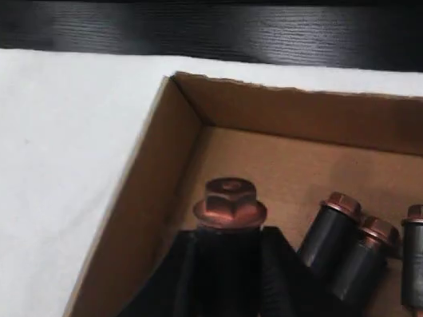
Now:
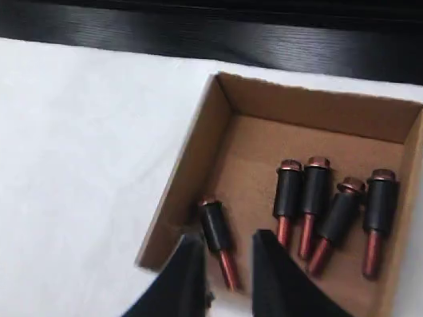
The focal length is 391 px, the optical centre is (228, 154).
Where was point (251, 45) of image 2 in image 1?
[233, 34]
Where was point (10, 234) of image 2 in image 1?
out of view
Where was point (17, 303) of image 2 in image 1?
out of view
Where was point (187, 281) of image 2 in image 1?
on the gripper
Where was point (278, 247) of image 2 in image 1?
on the gripper
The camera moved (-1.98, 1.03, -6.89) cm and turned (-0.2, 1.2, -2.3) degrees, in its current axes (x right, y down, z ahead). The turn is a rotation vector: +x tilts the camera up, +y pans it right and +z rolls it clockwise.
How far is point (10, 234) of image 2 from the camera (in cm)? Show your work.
Match in image 1: out of view, so can't triangulate
Depth by eye ≈ 30.7 cm
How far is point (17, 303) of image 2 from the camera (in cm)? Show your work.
Match in image 1: out of view, so can't triangulate
Depth by eye ≈ 28.3 cm
